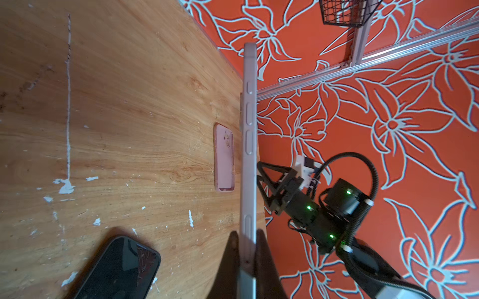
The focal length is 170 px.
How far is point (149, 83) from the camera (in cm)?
26.2
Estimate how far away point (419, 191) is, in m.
0.500
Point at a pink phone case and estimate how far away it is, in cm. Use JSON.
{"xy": [223, 134], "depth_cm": 42.4}
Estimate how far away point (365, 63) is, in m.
0.615
